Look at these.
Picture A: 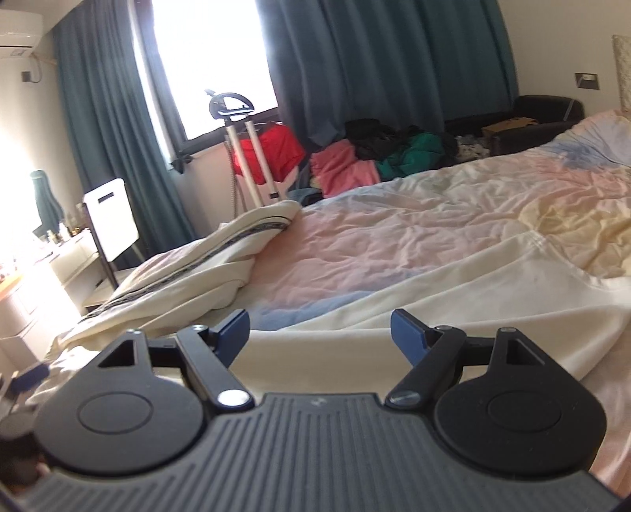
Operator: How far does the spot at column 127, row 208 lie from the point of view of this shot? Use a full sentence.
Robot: From the viewpoint of this photo, the spot at column 127, row 208 is 1.31 m away.
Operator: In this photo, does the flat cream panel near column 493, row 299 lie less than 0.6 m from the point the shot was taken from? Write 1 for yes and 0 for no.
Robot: 1
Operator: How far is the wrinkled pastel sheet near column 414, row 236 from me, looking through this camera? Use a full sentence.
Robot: From where the picture was taken, the wrinkled pastel sheet near column 414, row 236 is about 0.48 m away.
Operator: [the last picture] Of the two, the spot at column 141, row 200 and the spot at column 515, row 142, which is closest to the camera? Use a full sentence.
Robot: Between the spot at column 141, row 200 and the spot at column 515, row 142, the one that comes first in depth is the spot at column 515, row 142.
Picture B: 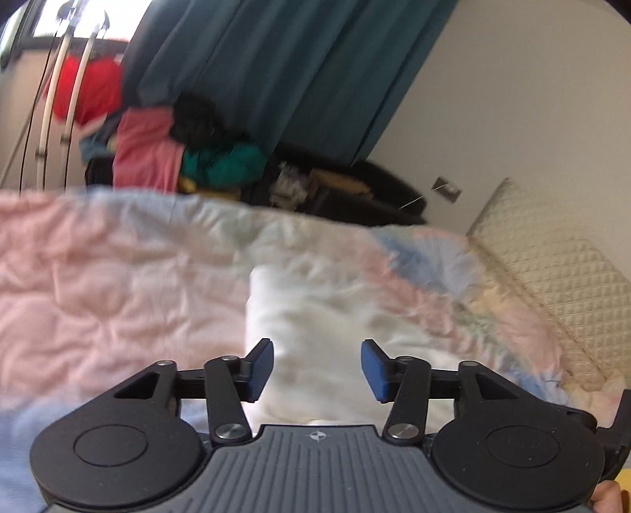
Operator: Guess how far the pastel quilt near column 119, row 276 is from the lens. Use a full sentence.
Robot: The photo places the pastel quilt near column 119, row 276 at a depth of 0.31 m.
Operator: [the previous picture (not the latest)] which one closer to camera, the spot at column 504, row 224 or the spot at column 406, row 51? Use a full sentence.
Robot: Comparing how far the spot at column 504, row 224 and the spot at column 406, row 51 are from the camera, the nearer is the spot at column 504, row 224.
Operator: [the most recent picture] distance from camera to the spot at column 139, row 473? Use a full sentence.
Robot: The spot at column 139, row 473 has a depth from the camera of 0.04 m.
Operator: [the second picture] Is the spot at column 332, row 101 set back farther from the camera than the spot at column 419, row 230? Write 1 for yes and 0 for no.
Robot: 1
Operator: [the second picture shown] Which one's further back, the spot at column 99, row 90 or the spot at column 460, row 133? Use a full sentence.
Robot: In terms of distance to the camera, between the spot at column 99, row 90 and the spot at column 460, row 133 the larger belongs to the spot at column 460, row 133.
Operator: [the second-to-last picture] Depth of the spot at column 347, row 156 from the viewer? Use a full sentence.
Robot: The camera is separated from the spot at column 347, row 156 by 1.42 m.
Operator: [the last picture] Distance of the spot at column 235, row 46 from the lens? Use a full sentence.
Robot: The depth of the spot at column 235, row 46 is 1.07 m.
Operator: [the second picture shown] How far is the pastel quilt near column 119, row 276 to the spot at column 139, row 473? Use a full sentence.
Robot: The distance of the pastel quilt near column 119, row 276 from the spot at column 139, row 473 is about 0.35 m.
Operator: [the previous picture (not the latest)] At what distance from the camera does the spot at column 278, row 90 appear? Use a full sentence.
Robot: The estimated depth of the spot at column 278, row 90 from the camera is 1.45 m.
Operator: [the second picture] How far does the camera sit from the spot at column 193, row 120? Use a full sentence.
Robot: Seen from the camera, the spot at column 193, row 120 lies at a depth of 1.03 m.
